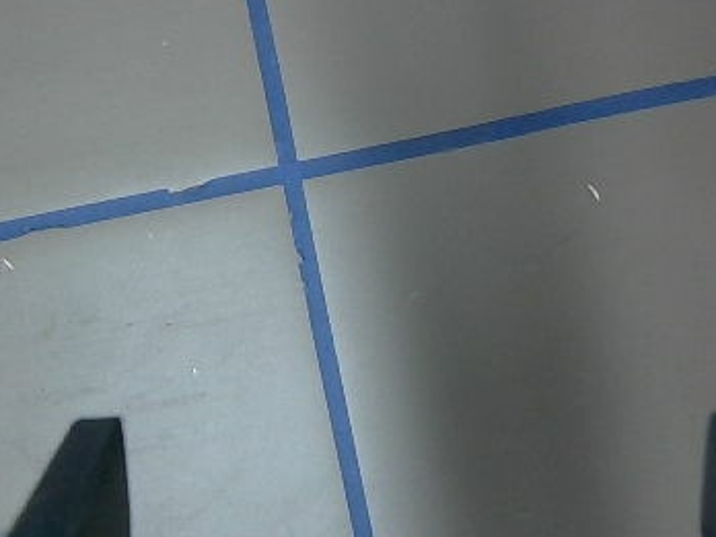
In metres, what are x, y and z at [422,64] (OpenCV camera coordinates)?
(0.032, -0.101, 0.471)

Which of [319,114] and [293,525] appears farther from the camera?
[293,525]

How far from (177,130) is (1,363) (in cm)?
15.2

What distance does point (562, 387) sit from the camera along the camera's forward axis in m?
0.493

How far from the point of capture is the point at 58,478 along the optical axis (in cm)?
12.6

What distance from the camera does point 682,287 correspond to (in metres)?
0.484

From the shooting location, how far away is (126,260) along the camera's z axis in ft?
1.607

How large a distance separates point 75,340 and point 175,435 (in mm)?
71

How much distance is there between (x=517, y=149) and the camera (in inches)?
18.75

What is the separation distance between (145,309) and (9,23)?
15.9 cm

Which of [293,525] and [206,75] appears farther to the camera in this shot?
[293,525]

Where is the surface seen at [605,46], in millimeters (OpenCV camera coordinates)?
(121, -109, 468)

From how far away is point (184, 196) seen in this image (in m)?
0.484

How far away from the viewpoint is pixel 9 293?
49.4cm

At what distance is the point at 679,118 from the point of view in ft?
1.548

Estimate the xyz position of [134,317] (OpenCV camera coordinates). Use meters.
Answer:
(-0.114, 0.025, 0.494)

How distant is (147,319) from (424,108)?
0.582ft

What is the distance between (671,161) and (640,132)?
21mm

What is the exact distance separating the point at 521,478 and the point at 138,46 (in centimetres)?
29.2

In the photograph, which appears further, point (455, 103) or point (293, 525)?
point (293, 525)

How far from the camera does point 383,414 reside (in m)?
0.498
